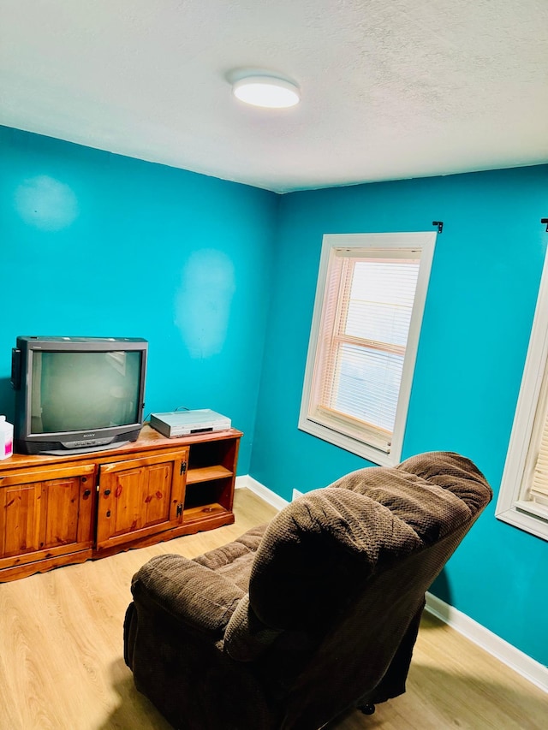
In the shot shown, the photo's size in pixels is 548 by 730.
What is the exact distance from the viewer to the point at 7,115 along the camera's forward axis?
2385mm

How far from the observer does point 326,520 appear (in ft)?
3.66

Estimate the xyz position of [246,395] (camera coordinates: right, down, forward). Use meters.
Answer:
(-0.22, 0.25, 3.88)

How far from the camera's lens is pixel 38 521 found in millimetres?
2535

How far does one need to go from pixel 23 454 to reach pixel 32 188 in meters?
1.46

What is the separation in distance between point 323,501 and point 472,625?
1.88m

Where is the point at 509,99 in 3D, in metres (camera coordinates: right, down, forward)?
(0.76, -0.86, 1.56)

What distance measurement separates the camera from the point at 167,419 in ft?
10.3

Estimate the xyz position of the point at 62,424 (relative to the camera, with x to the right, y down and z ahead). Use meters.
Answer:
(-1.14, 0.32, 2.61)

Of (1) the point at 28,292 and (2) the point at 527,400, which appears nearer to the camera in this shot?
(2) the point at 527,400

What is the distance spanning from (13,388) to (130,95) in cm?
167

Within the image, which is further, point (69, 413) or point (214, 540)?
point (214, 540)

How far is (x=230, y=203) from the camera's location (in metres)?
3.46

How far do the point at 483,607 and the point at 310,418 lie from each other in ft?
5.07

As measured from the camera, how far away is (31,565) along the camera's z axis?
2.55 meters

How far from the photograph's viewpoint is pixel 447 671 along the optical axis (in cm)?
225

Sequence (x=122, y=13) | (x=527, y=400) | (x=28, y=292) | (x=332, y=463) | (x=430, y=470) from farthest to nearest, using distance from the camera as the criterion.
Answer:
(x=332, y=463) > (x=28, y=292) > (x=527, y=400) > (x=430, y=470) > (x=122, y=13)

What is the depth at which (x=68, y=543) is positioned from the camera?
266 cm

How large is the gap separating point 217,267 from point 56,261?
1.10 m

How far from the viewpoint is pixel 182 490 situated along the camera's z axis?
3061mm

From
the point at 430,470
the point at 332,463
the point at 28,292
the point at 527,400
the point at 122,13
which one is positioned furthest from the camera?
the point at 332,463

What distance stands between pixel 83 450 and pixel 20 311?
89 centimetres

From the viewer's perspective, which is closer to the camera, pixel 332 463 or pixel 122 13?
pixel 122 13
